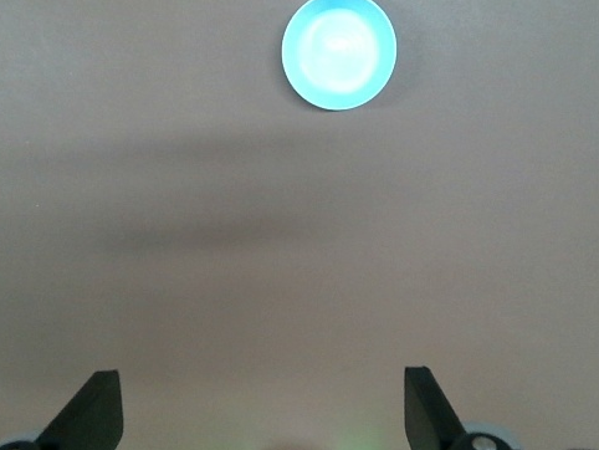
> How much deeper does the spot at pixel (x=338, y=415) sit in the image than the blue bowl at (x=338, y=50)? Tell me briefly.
Around 16.0 centimeters deeper.
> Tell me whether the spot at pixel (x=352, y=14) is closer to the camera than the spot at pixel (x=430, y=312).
Yes
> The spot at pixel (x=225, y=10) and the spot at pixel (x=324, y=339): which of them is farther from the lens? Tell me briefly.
The spot at pixel (x=324, y=339), I'd say.
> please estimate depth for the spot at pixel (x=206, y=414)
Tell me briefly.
70.4 centimeters.
